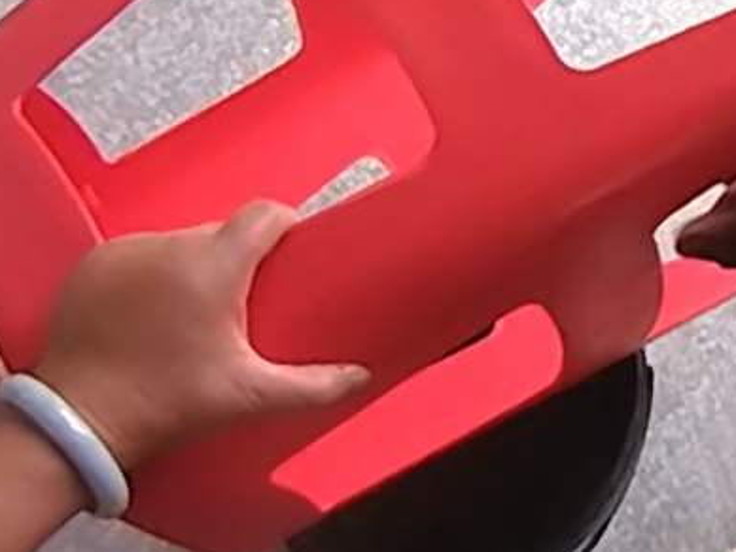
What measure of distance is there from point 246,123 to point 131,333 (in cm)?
34.9

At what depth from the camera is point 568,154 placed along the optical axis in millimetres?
537

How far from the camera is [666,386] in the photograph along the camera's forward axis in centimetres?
115.5

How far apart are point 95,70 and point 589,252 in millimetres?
955

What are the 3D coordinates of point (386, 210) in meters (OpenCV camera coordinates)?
(0.011, -0.032, 0.554)

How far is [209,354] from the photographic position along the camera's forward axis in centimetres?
51.5

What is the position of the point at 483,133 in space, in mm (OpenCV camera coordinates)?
(57, -70, 547)

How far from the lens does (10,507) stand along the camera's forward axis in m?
0.479

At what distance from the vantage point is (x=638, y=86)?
0.528 metres

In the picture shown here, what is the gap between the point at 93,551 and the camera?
116.3 cm

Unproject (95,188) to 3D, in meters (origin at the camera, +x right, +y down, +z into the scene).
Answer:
(-0.181, -0.062, 0.821)

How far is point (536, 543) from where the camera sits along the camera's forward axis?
2.724ft

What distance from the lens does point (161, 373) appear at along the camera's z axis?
51.4 centimetres

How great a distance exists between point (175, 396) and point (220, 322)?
0.119 ft

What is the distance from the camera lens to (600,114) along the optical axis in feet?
1.750
